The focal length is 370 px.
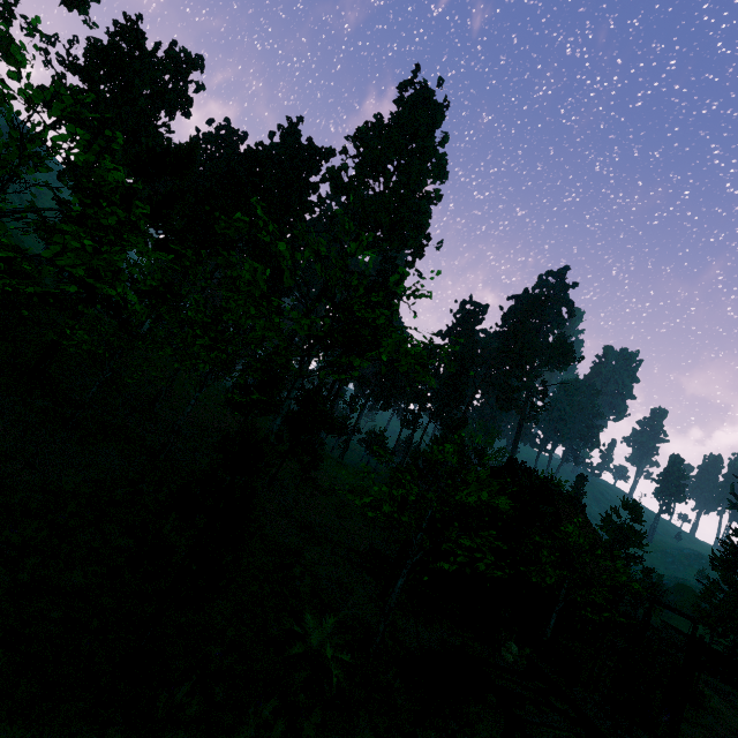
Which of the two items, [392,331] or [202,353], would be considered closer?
[202,353]

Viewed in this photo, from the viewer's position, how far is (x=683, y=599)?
63062 mm

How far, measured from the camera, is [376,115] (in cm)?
5106

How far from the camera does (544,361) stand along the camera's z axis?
71250 millimetres

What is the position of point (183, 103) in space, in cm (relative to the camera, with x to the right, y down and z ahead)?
(-2089, -3001, 4166)

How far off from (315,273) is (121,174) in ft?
216

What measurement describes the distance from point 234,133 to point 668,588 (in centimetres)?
10821

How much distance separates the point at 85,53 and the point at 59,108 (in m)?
39.9

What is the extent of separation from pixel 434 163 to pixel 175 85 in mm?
32591

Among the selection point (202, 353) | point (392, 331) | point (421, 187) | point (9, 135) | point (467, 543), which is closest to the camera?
point (9, 135)

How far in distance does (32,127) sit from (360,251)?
13.3m

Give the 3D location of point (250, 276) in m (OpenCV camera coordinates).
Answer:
(-4.97, -3.90, 15.52)

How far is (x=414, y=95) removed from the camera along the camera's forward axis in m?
50.7

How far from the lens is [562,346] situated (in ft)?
227

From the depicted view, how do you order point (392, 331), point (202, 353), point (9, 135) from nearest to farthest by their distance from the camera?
point (9, 135) → point (202, 353) → point (392, 331)

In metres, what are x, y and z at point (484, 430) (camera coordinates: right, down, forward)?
(23.22, 12.36, 73.94)

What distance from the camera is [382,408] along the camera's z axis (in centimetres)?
6450

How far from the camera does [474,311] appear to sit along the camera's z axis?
7025cm

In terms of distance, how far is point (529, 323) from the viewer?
70.4 meters

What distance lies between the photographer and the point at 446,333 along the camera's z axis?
2766 inches

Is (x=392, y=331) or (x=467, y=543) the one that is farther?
(x=392, y=331)

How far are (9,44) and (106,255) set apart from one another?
3.82 m
